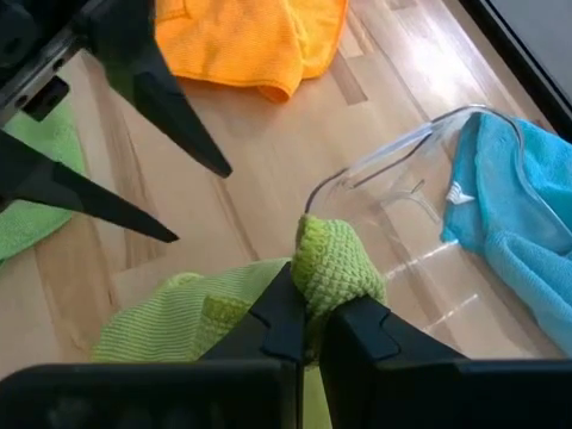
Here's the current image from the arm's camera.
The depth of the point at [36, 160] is 13.1 centimeters.
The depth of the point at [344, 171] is 33.8 centimeters.
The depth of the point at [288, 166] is 33.3 centimeters.
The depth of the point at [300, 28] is 36.5 centimeters.
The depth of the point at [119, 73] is 15.1 centimeters.
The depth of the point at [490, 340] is 30.7 centimeters.
